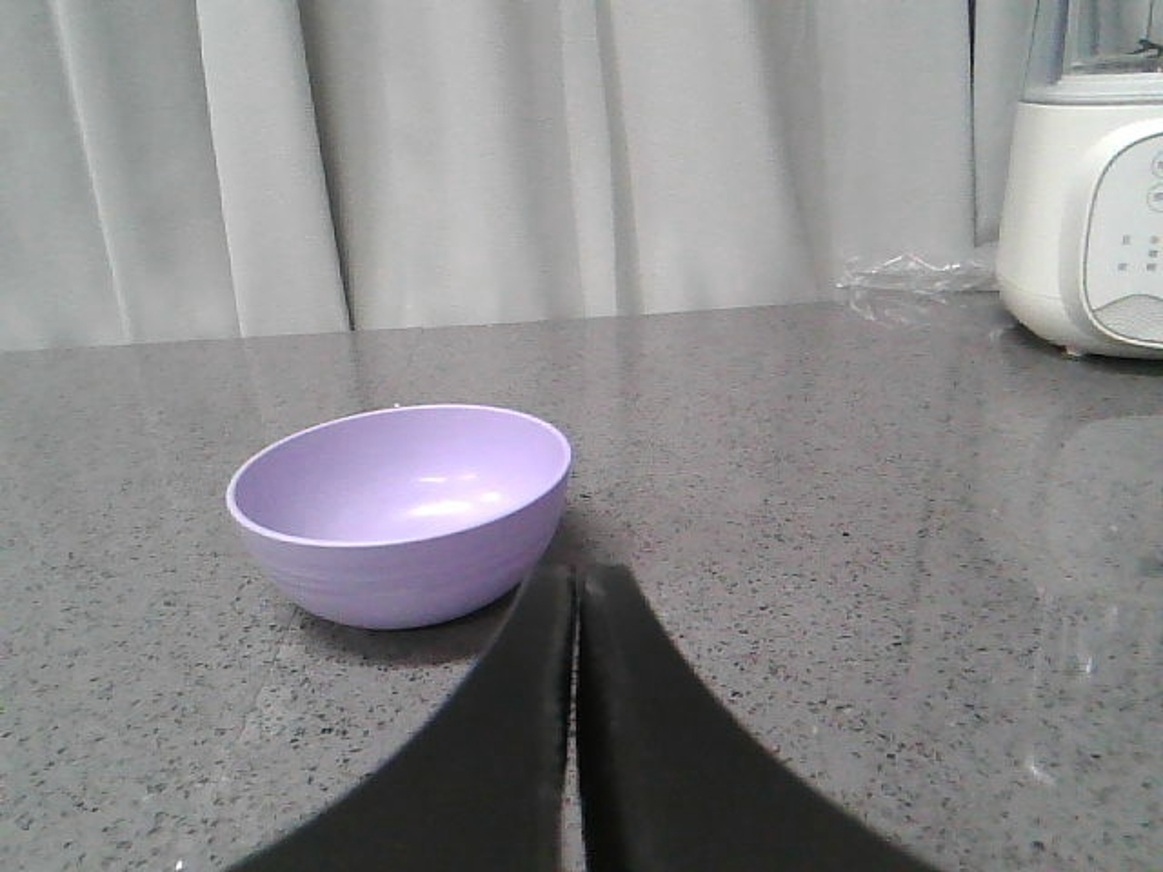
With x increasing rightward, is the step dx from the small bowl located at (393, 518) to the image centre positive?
yes
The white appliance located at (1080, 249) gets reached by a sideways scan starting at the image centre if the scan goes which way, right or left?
right
